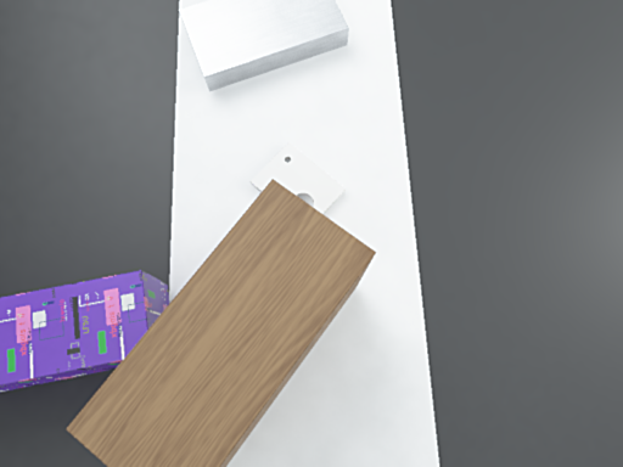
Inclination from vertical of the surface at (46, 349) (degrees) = 90
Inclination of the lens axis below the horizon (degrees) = 75
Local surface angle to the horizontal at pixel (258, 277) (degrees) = 0
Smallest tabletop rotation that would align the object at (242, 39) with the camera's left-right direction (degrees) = 21
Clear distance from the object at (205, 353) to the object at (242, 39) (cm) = 20.8
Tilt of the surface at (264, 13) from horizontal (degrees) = 0
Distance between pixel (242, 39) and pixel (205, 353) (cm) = 39.9
